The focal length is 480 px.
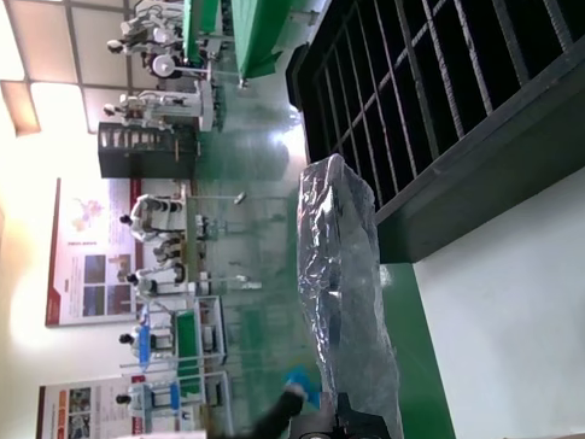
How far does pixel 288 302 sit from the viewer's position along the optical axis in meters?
4.12

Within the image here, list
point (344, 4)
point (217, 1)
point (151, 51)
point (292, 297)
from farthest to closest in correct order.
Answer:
point (151, 51) > point (217, 1) > point (292, 297) > point (344, 4)

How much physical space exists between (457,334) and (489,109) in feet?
1.08

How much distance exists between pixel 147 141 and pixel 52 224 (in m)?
2.16

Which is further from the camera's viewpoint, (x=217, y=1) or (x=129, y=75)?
(x=129, y=75)

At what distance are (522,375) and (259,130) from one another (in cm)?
459.2

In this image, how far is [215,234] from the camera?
294.24 inches

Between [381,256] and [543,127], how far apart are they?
0.995ft

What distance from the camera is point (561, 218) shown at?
449 millimetres

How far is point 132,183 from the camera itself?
8.93m

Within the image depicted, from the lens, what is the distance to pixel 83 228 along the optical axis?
8403 millimetres

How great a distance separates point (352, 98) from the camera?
2.009 feet

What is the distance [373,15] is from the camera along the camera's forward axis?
0.56 m

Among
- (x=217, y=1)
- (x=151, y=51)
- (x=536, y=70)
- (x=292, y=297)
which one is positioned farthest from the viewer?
(x=151, y=51)

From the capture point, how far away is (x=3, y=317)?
24.712 feet

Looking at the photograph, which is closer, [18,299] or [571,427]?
[571,427]

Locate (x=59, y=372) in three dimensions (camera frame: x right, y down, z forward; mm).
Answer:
(-3624, 2382, 7440)

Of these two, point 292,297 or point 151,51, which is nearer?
point 292,297

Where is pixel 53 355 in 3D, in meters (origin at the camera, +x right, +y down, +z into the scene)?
(-3.748, 2.136, 7.515)

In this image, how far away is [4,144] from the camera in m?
8.01

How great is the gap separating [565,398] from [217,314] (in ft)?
23.14

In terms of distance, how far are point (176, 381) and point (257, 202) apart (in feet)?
10.85

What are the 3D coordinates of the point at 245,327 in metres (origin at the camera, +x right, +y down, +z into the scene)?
(-0.561, 1.302, 5.704)
